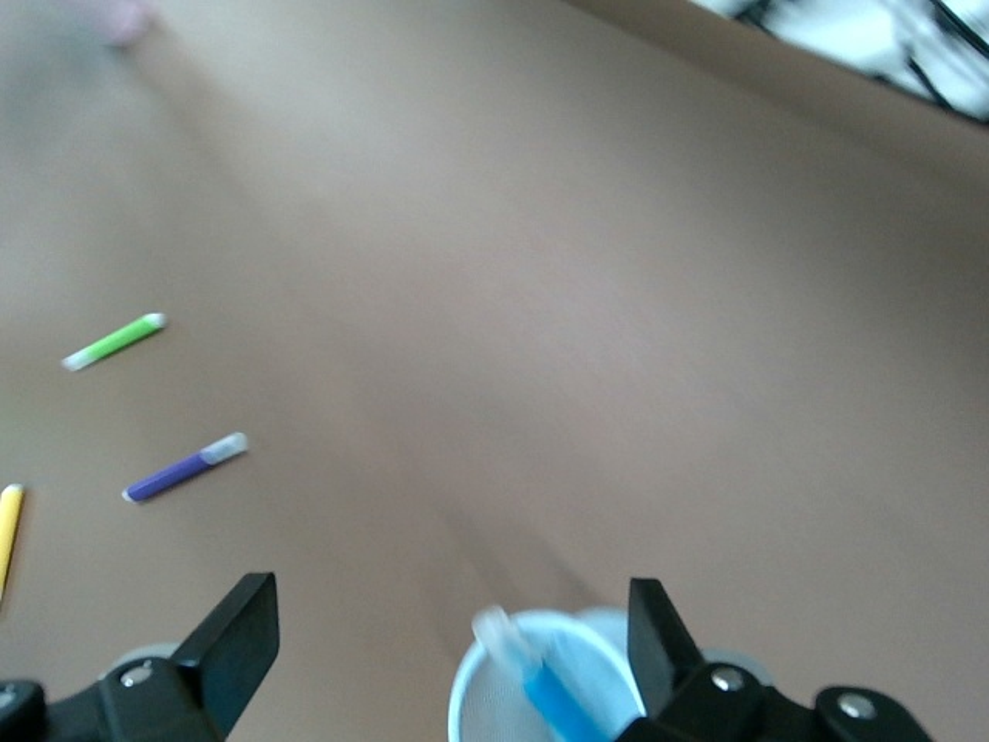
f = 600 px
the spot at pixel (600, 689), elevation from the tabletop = 1.3 in
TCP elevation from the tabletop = 7.5 in
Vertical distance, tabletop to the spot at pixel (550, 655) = 3.1 in
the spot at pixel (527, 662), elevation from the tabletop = 3.9 in
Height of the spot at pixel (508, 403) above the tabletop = 0.0 in
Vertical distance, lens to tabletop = 13.6 in
